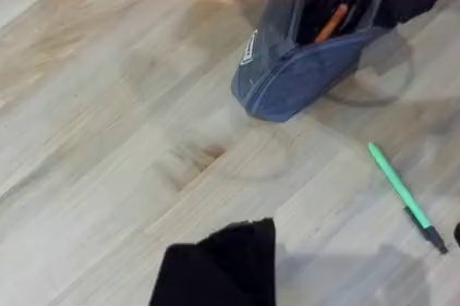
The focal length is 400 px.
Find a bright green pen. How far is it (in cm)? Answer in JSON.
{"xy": [413, 209], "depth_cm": 43.7}
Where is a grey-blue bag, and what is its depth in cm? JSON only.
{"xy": [290, 70], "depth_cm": 40.2}
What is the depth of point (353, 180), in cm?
45.2
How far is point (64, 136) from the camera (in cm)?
47.0
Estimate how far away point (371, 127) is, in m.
0.46
